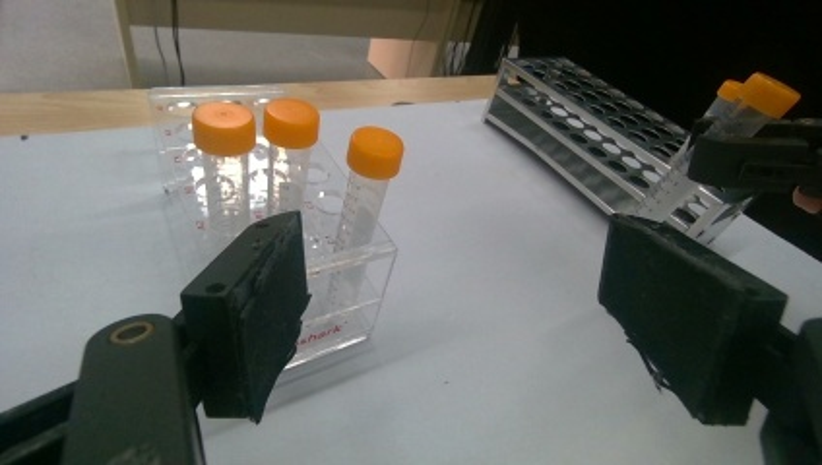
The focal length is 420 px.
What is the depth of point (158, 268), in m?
0.235
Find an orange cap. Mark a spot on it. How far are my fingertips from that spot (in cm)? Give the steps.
Where the fingertips would meet: at (448, 256), depth ~ 11.2 cm
Orange cap: at (291, 115), depth ~ 15.7 cm
Forward = object depth - fingertip depth = 15.7 - 11.2 = 4.5 cm
Right of the fingertips ~ -5.4 cm
Down from the fingertips ~ -5.0 cm
Distance = sqrt(forward**2 + right**2 + down**2) = sqrt(4.5**2 + (-5.4)**2 + (-5.0)**2) = 8.6 cm
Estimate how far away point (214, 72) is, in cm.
181.4
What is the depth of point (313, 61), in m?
2.155
